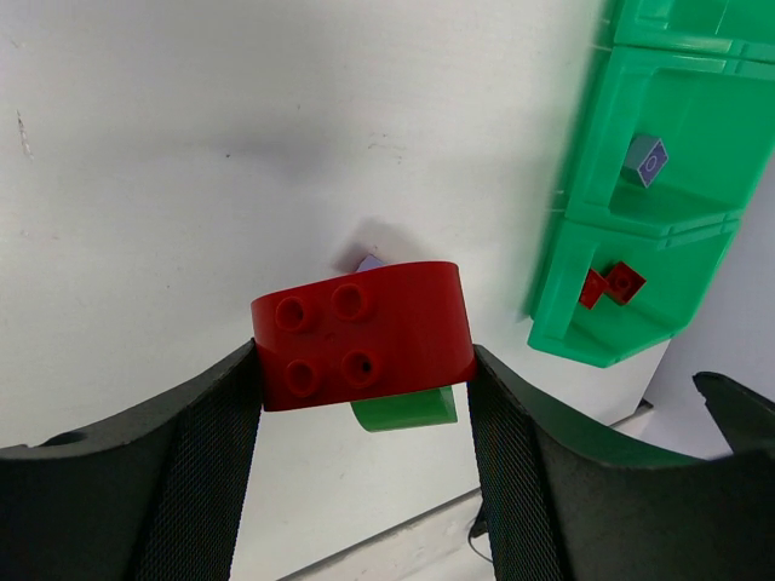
[request] Would the red four-studded plastic brick at pixel (383, 332) make it through a 2 centimetres-wide passage?
a. Yes
b. No
[reply] b
[request] Report the longest visible dimension of the red four-studded plastic brick at pixel (383, 332).
a. 6 centimetres
b. 3 centimetres
c. 2 centimetres
[reply] a
[request] Which sits further from the lens, the red four-studded plastic brick at pixel (383, 332) or the purple brick at pixel (647, 154)?
a. the purple brick
b. the red four-studded plastic brick
[reply] a
